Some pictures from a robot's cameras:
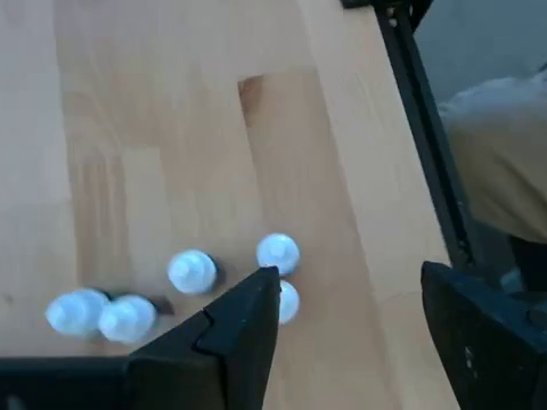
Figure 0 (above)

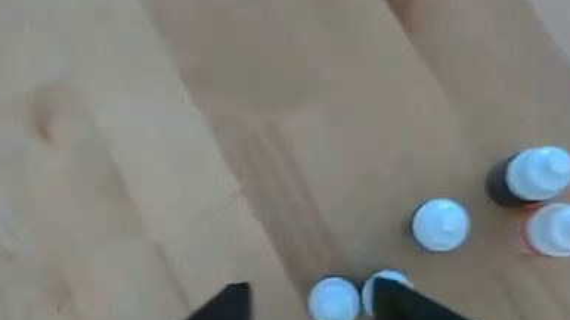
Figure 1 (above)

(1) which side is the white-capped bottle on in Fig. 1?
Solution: Right.
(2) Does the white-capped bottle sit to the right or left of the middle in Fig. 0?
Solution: Left.
